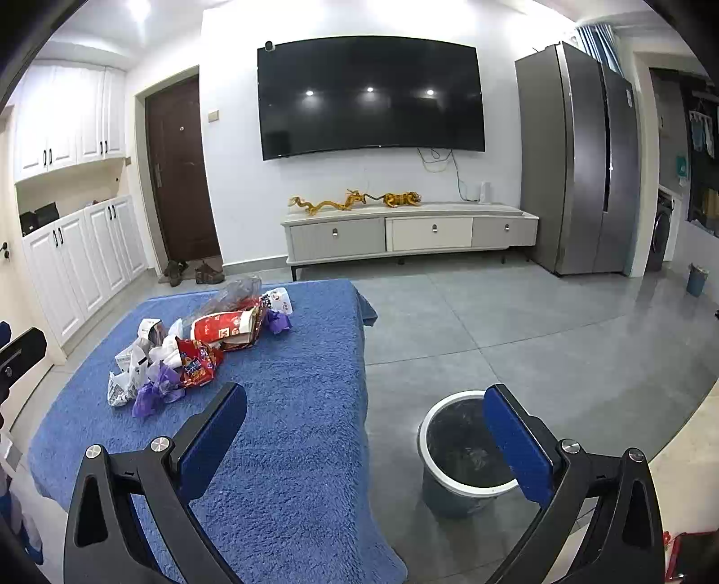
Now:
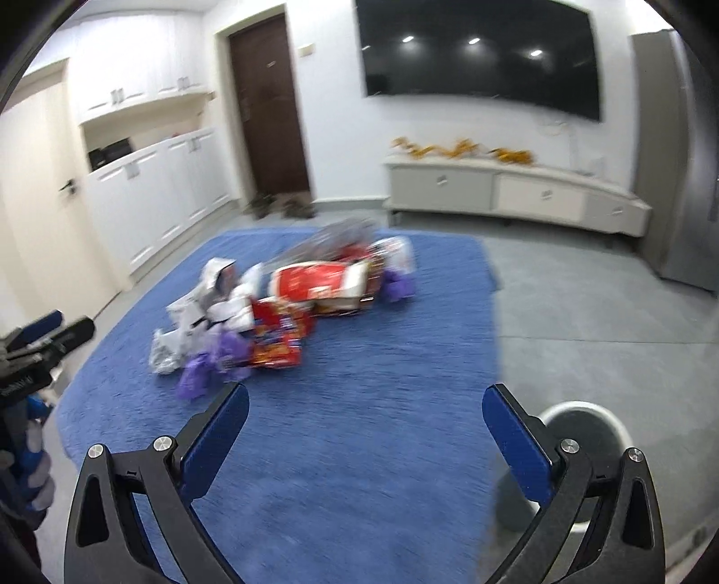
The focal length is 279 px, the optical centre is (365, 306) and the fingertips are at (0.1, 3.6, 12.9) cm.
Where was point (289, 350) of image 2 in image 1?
[207, 370]
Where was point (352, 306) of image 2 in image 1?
[248, 341]
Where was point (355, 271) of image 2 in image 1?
[247, 315]
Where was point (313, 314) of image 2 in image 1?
[222, 350]
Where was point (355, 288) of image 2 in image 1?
[248, 327]
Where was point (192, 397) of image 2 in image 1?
[144, 416]
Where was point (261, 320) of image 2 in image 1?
[186, 354]
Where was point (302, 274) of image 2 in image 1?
[211, 322]
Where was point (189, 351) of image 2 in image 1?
[136, 385]
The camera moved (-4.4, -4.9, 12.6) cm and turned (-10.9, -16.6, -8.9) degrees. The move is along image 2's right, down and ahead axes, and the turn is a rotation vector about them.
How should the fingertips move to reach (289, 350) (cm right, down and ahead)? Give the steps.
In image 1: (207, 370)
Lens distortion: too large to triangulate
Depth ≈ 26.1 cm
Right of the camera ≈ -7.3 cm
Down from the camera ≈ 4.3 cm
From the fingertips = (right, down, depth) - fingertips = (-7.3, 4.3, 26.1) - (0.1, 3.6, 12.9) = (-7.4, 0.7, 13.2) cm
Between the fingers? no
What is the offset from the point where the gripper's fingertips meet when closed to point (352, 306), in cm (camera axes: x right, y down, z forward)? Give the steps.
In image 1: (248, 341)
Lens distortion: small
With the camera's turn undone = (248, 341) rotated by (10.9, 16.6, 8.9) degrees = (335, 276)
Parallax in y = 276 - 306 = -30 px
Pixels from centre = 276 - 306 = -30 px
Depth = (focal length · move down - pixels from centre · move ahead) / parallax = (279 · (-4.9) - (-30) · 12.6) / (-30) = (-1367.1 - (-378)) / (-30) = -989.1 / (-30) = 33.0 cm
Right of the camera = (x - centre x) · depth / focal length = (352 - 365) · 33.0 / 279 = -1.5 cm
Down from the camera = (y - centre y) · depth / focal length = (306 - 306) · 33.0 / 279 = 0.0 cm
From the fingertips = (right, down, depth) - fingertips = (-1.5, 0.0, 33.0) - (0.1, 3.6, 12.9) = (-1.6, -3.6, 20.1) cm
Between the fingers? no
